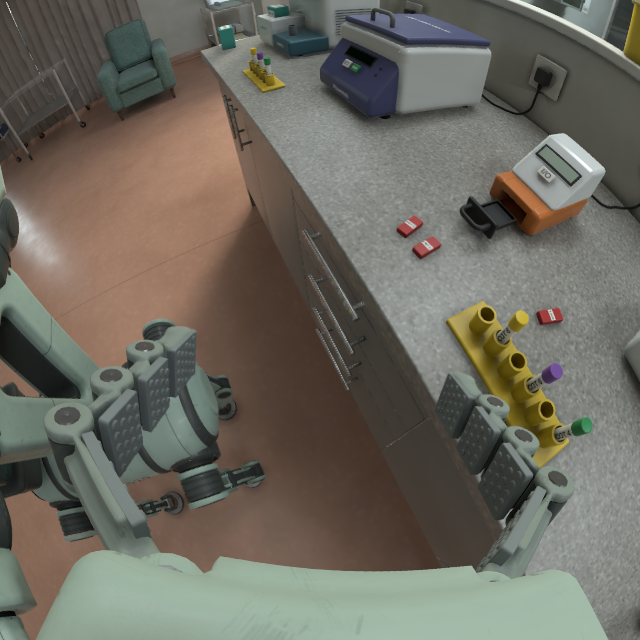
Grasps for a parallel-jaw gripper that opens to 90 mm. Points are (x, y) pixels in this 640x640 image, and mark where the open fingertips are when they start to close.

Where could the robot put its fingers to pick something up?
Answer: [[543, 304], [553, 332]]

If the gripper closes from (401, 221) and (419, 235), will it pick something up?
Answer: Yes

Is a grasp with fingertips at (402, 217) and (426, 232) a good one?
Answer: Yes

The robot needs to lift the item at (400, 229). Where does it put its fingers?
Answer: [[398, 219], [421, 237]]

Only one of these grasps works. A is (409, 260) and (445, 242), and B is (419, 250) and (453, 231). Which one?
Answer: A

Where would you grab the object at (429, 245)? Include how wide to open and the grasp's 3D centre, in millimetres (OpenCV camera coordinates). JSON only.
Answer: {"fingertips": [[416, 238], [436, 259]], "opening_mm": 40, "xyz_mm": [138, -92, 409]}

